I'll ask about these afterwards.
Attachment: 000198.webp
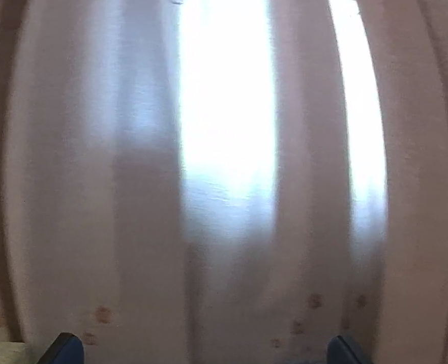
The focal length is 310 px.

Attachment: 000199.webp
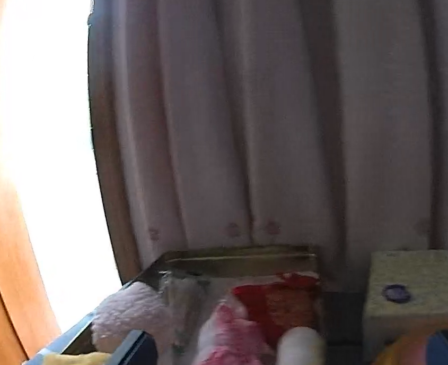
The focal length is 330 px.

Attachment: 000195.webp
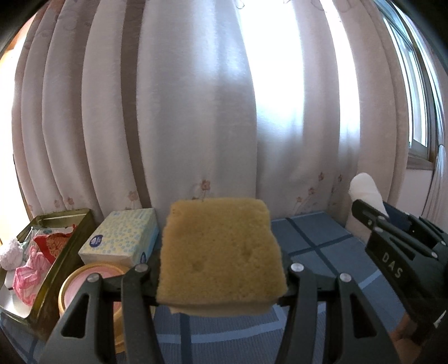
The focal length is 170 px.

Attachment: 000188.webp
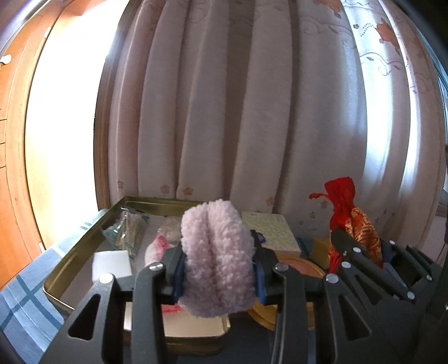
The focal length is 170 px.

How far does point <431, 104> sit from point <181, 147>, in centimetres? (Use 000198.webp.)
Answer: 24.3 centimeters.
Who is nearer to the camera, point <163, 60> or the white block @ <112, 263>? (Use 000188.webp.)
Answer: The white block @ <112, 263>.
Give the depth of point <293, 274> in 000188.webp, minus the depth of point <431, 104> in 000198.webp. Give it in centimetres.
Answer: -16.5 centimeters.
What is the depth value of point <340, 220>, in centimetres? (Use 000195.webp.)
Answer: 36.4 centimeters.
